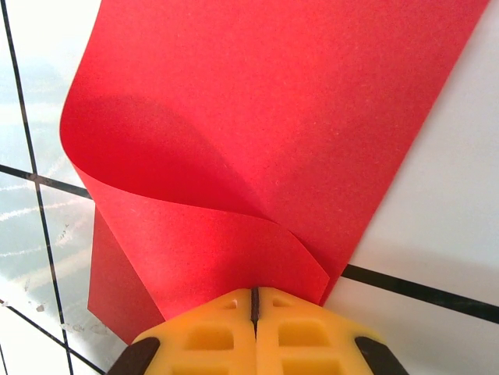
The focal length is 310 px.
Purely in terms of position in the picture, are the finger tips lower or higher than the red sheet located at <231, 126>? lower
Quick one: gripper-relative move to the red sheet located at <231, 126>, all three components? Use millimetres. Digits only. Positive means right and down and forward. (-7, -51, +12)
